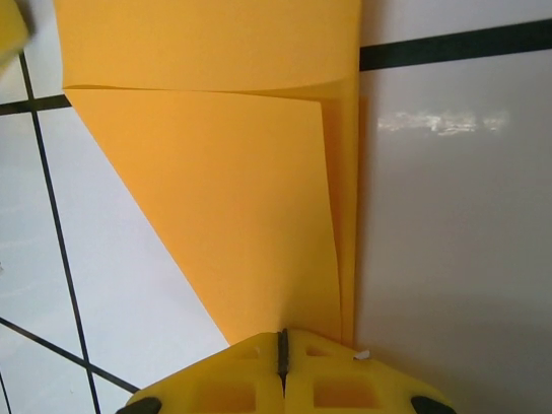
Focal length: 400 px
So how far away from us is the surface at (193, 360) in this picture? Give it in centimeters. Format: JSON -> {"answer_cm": 11.8}
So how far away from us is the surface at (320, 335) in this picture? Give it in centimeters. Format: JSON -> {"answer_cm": 8.6}
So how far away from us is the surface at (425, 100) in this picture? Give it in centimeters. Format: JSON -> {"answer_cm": 6.5}
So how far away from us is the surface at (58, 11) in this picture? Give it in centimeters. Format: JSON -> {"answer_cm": 11.0}
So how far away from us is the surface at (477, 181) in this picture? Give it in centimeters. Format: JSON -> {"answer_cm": 6.4}
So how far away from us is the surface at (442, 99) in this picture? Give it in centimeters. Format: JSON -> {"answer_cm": 6.4}
